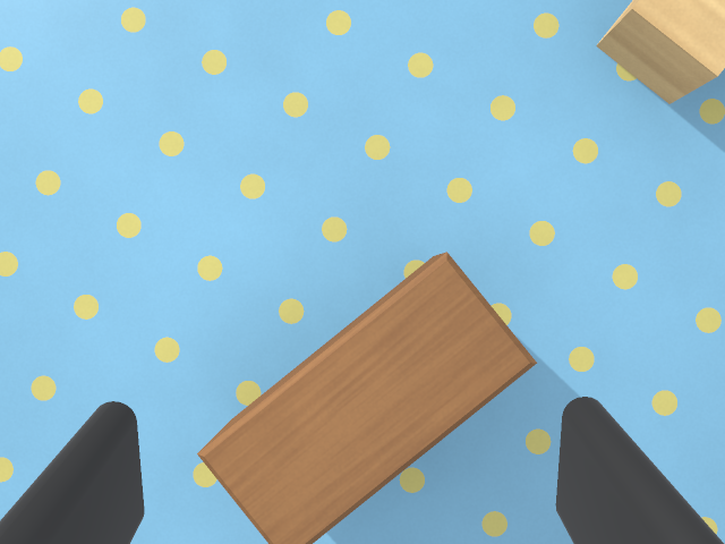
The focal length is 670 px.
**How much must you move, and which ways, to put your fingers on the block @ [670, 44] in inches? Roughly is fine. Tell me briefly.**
That's 3 in right, 3 in up and 2 in forward.

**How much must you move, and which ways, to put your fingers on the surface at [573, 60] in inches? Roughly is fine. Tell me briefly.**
That's 2 in right, 3 in up and 3 in forward.

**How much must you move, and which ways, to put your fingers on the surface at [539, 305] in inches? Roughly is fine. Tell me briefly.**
That's 2 in right, 0 in up and 3 in forward.

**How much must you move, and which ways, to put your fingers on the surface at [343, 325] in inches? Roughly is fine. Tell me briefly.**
That's 0 in left, 0 in up and 3 in forward.

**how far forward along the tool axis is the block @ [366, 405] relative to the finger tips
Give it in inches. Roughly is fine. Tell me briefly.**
1 in or so.

